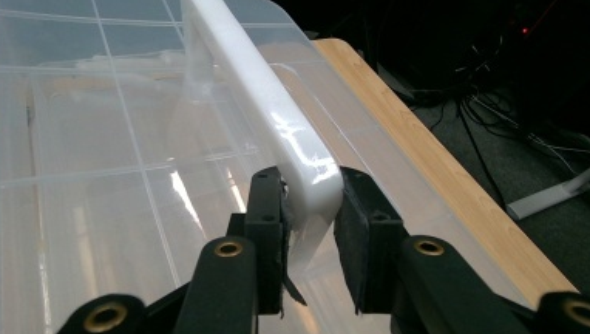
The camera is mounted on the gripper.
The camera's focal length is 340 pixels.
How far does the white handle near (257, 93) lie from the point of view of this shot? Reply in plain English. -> The white handle near (257, 93) is at a depth of 12.0cm.
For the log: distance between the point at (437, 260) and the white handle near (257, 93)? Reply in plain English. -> The distance separating the point at (437, 260) and the white handle near (257, 93) is roughly 8.1cm.
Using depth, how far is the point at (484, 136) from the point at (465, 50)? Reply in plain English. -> distance from the point at (484, 136) to the point at (465, 50) is roughly 41.3cm
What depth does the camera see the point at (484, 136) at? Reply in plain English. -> Relative to the camera, the point at (484, 136) sits at a depth of 156.0cm.
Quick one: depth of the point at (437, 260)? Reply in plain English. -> The image puts the point at (437, 260) at a depth of 6.7cm.
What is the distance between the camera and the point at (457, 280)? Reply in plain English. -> In this image, the depth of the point at (457, 280) is roughly 6.2cm.
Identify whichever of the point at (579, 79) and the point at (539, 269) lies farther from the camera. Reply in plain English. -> As for the point at (579, 79) and the point at (539, 269), the farther away is the point at (579, 79).
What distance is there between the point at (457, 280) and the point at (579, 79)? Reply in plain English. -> The direct distance between the point at (457, 280) and the point at (579, 79) works out to 183.0cm.
